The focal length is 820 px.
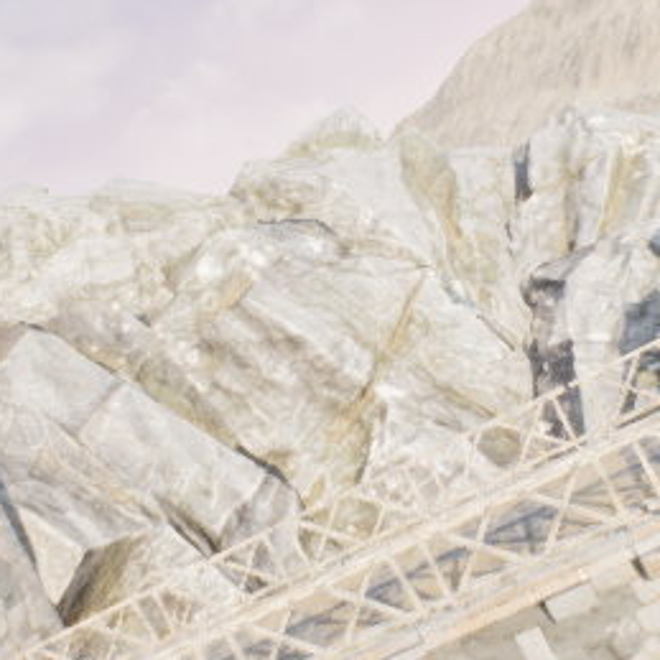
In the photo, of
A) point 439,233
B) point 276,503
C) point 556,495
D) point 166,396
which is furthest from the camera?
point 439,233

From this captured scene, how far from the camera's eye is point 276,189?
1324 inches

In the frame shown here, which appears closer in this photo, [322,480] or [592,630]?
[592,630]

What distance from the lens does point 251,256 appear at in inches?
1179

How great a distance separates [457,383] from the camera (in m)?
28.3

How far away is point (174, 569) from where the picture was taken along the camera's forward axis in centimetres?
2235

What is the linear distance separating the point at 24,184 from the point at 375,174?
1538cm

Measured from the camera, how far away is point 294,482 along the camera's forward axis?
26580 mm

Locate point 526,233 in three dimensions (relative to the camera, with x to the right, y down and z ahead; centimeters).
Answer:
(768, -383, 3139)

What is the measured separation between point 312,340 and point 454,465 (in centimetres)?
629

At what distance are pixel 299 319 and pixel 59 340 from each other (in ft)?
25.6

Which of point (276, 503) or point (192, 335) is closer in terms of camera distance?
point (276, 503)

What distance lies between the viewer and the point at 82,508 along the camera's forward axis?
22080 mm

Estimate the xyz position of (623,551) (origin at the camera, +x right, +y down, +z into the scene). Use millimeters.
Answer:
(3777, 2825, 10471)

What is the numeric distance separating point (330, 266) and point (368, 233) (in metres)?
2.57

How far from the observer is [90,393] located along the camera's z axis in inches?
981

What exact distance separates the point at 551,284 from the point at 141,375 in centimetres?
1459

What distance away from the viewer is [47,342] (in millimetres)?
25327

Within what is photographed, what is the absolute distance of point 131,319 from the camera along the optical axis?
28686 millimetres

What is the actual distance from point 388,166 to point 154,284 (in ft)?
36.6

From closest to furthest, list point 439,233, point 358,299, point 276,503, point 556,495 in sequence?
point 556,495 → point 276,503 → point 358,299 → point 439,233

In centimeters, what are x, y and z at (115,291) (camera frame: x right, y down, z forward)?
(-752, -141, 2903)

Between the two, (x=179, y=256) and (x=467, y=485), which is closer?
(x=467, y=485)
